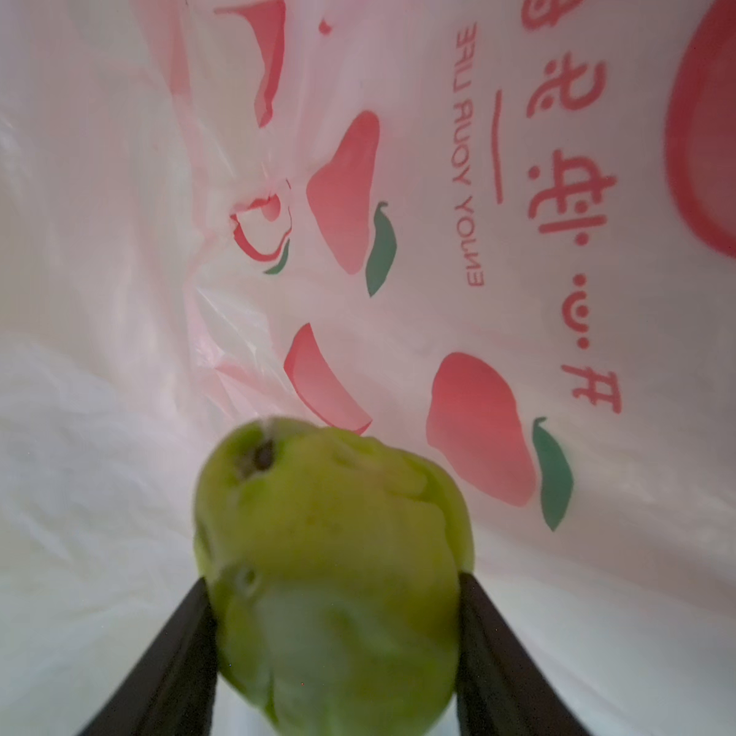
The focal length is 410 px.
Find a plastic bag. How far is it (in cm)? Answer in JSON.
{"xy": [363, 251], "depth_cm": 17.2}
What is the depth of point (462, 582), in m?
0.088
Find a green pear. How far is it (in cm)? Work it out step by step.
Location: (334, 553)
Opposite edges: (203, 577), (458, 577)
Size in the image = 458 - 203 = 255 px
True size: about 5.2 cm
Distance from the camera = focal length * true size / size in the image = 410 * 5.2 / 255 = 8.4 cm
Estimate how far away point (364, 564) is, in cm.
7.8
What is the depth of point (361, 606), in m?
0.076
